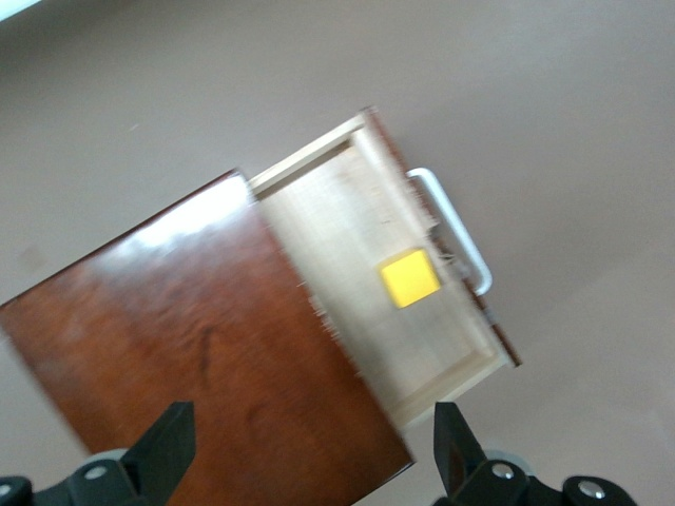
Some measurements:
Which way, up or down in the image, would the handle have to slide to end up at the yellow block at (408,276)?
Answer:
down
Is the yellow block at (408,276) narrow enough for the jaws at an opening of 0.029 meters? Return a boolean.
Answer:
false
